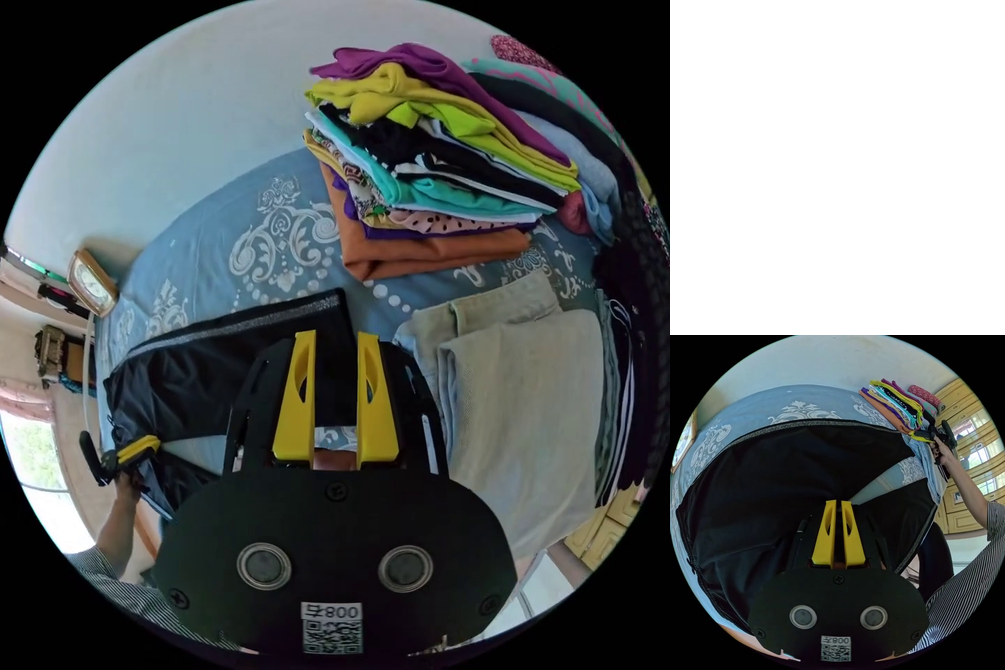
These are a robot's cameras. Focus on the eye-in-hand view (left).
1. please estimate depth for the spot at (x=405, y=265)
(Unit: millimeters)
217 millimeters
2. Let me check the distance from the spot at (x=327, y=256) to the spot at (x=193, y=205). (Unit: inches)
20.8 inches
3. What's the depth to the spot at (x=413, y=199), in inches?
5.2 inches
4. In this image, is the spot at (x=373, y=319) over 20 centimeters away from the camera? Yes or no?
Yes
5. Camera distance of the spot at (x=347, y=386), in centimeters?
22.4 centimeters
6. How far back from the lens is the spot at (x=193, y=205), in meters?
0.409 meters
